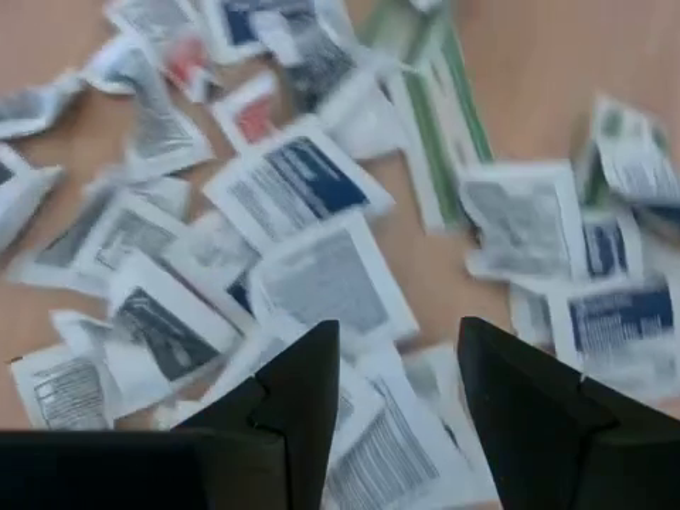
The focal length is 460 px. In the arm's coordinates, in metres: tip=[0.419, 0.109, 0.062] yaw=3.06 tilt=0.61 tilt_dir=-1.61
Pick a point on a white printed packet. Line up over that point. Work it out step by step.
White printed packet: pixel (13, 115)
Where the gripper would land: (391, 348)
Error right in the image ≈ -0.146 m
Error up in the image ≈ 0.088 m
Image right, in the arm's axes = (cos(yaw), sin(yaw)) = (cos(3.06), sin(3.06)) = (-0.997, 0.082)
Image up, in the arm's axes = (-sin(yaw), cos(yaw)) = (-0.082, -0.997)
Move = error right × image right + error up × image up = -0.146 × (-0.997, 0.082) + 0.088 × (-0.082, -0.997) = (0.138, -0.100) m
New position = tip + move = (0.419, 0.109) + (0.138, -0.100) = (0.557, 0.009) m
Length of the move = √(0.138² + (-0.100)²) = 0.170 m
Lined up before the move (within 0.02 m)? 0.170 ≥ 0.02, so no
